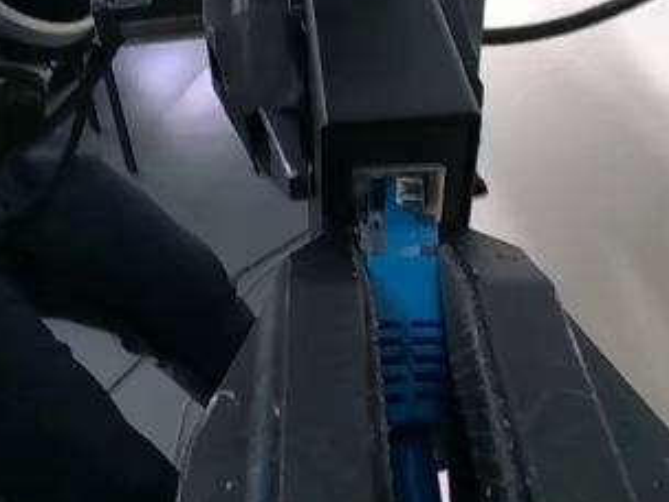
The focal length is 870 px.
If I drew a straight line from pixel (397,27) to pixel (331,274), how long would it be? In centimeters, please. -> 5 centimeters
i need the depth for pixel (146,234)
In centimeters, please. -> 88 centimeters
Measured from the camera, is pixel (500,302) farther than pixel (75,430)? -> no
